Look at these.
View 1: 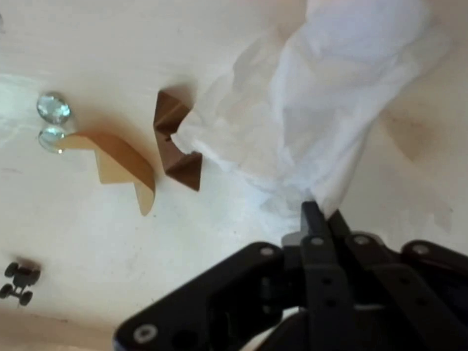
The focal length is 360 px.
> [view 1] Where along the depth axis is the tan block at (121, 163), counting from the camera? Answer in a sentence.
The depth is 23.6 cm.
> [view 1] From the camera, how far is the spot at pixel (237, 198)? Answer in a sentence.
Its depth is about 26.6 cm.
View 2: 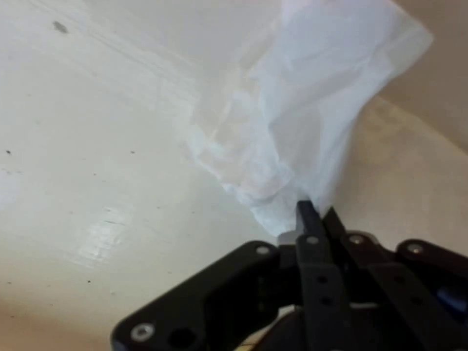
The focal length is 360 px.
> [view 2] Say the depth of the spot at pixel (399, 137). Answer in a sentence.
I'd estimate 18.1 cm.
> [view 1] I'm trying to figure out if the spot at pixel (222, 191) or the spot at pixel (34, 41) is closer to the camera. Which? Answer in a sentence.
The spot at pixel (34, 41) is nearer.
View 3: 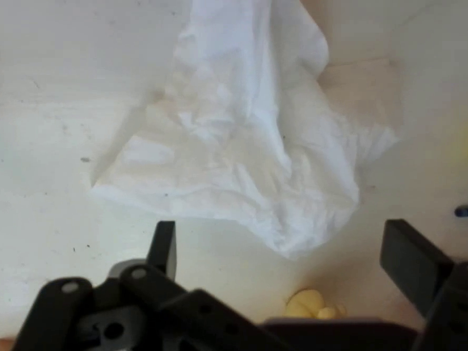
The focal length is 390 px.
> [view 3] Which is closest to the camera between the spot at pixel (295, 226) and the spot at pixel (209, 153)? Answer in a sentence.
It's the spot at pixel (209, 153).
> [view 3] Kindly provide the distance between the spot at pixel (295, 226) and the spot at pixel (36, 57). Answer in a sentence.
The distance is about 21.2 cm.
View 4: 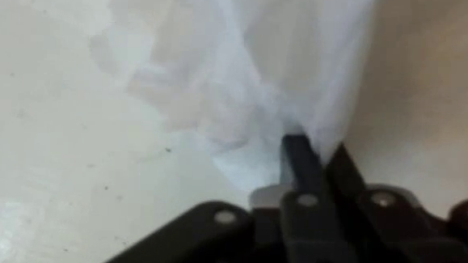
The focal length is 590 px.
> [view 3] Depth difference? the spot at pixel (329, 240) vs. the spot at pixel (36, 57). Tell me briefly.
Around 12.6 cm, I think.
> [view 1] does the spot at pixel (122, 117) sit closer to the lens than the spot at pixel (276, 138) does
no
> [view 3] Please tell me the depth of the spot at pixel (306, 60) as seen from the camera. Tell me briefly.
About 25.8 cm from the camera.
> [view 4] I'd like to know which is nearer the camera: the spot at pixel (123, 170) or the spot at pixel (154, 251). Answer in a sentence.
The spot at pixel (154, 251) sits closer.
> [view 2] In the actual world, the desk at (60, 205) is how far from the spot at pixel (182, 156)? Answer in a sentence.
I get 7.6 cm.
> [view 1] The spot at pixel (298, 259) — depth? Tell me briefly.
11.9 cm, roughly.
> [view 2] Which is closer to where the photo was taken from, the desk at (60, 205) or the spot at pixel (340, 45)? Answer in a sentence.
That's the spot at pixel (340, 45).
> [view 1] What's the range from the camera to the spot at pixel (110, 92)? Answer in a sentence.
I'd say 23.1 cm.
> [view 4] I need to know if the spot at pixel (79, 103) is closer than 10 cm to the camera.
no
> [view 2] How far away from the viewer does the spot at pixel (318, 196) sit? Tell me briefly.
Around 15.8 cm.
